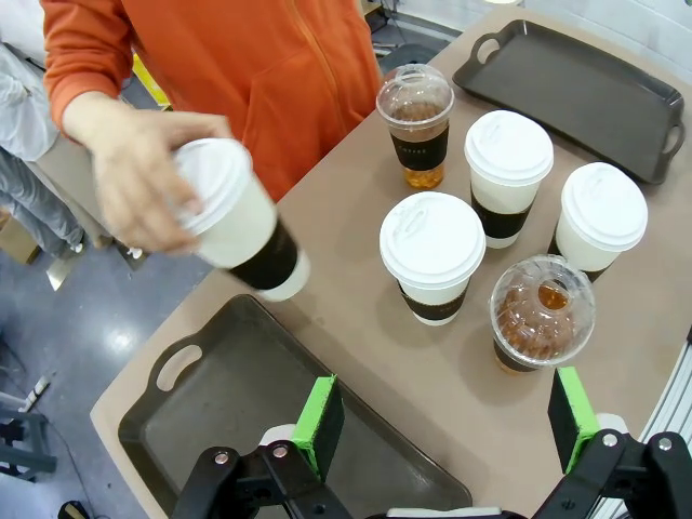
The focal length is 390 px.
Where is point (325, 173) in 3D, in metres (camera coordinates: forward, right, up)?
(0.593, -0.031, 0.141)

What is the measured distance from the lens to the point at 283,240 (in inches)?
14.16

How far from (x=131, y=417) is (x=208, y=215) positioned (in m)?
0.373

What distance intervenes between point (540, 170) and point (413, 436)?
309 millimetres

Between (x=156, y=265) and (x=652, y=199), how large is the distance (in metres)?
1.890

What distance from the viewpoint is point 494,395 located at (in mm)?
403

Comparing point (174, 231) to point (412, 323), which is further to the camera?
point (412, 323)

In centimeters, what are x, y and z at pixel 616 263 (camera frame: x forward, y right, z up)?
(42.8, 35.4, 0.3)

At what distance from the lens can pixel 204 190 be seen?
0.270m

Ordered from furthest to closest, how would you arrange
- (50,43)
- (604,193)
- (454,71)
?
(454,71) → (50,43) → (604,193)

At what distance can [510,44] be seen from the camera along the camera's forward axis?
25.28 inches

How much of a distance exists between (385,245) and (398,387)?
190mm

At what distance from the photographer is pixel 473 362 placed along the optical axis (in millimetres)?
425

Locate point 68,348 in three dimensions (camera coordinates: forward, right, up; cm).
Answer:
(166.7, -145.8, -43.9)

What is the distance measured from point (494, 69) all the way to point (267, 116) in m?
0.413

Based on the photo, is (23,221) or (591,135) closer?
(591,135)

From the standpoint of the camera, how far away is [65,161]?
1313mm

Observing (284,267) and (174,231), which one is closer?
(174,231)

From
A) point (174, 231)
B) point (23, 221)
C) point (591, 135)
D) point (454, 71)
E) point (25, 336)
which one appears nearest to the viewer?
point (174, 231)

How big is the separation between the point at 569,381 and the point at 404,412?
32.7cm

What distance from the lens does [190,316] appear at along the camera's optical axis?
535mm

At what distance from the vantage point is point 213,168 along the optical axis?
274mm

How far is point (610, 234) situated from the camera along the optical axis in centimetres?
28.3
